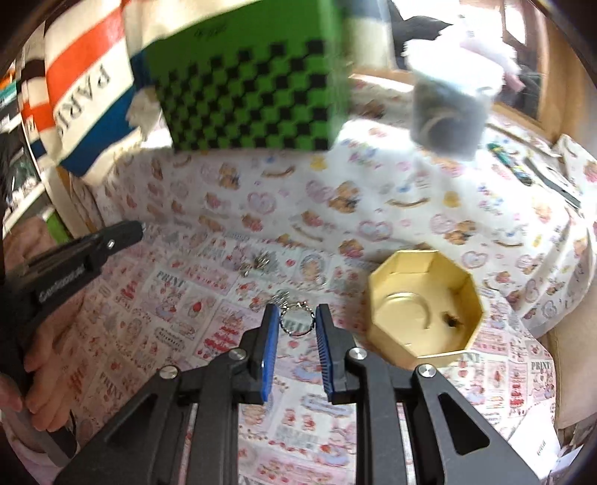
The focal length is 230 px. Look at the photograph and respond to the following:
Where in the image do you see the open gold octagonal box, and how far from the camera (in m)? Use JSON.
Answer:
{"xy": [424, 302], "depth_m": 0.220}

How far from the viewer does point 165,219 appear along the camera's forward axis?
354mm

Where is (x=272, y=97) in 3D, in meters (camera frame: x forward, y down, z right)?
(0.143, -0.116, -0.018)

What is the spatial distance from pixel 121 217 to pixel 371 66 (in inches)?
21.56

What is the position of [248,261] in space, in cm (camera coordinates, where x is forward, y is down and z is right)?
(28.3, 1.2, -6.1)

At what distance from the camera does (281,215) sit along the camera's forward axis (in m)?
0.27

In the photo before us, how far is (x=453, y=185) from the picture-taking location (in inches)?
6.38

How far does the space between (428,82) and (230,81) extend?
16.3 centimetres

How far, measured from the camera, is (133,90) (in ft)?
0.63

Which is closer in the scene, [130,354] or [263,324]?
[263,324]

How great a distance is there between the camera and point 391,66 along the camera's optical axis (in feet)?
0.51

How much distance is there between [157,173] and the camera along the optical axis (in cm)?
27.6

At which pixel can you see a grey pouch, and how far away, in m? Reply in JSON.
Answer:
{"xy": [448, 116], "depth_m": 0.137}

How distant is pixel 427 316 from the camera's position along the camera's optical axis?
208mm

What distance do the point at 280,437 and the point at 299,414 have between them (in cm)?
2.7

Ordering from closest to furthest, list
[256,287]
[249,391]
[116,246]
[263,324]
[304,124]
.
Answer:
[249,391] → [263,324] → [116,246] → [304,124] → [256,287]

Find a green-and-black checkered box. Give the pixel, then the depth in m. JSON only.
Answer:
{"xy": [246, 75], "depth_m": 0.132}

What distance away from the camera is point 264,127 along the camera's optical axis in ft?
0.55

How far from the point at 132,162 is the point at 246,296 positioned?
282 mm
